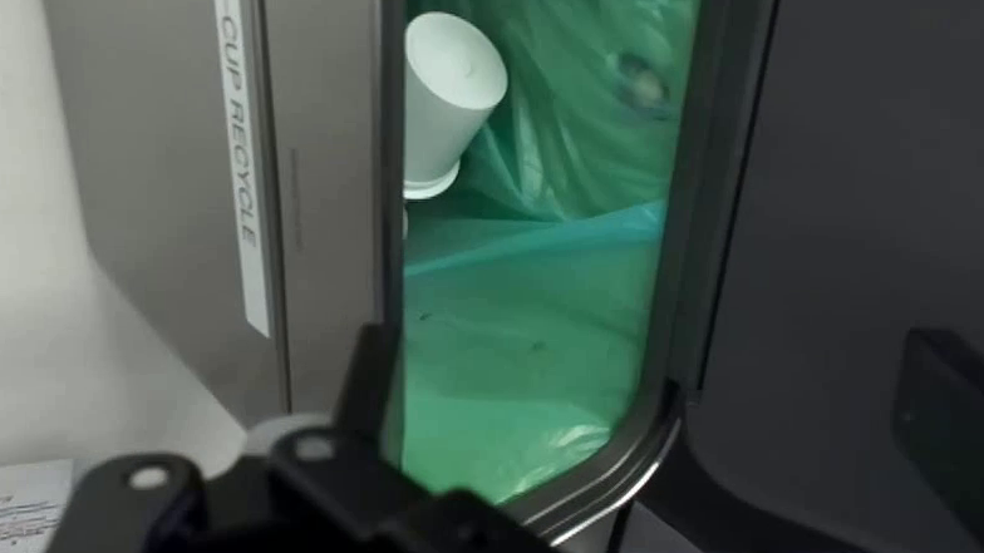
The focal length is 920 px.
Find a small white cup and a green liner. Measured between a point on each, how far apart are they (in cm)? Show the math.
Small white cup: at (456, 90), depth ≈ 28.8 cm
Green liner: at (531, 349), depth ≈ 31.2 cm
Difference across the image ≈ 8.7 cm
Depth difference = 31.2 - 28.8 = 2.4 cm
Total distance = √(difference across the image² + depth difference²) = √(8.7² + 2.4²) = 9.0 cm
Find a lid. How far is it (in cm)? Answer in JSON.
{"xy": [958, 84], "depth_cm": 21.4}
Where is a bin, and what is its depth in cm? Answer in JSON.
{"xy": [167, 60], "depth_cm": 24.5}
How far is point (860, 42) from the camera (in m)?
0.222
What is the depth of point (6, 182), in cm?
34.0
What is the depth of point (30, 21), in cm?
32.4
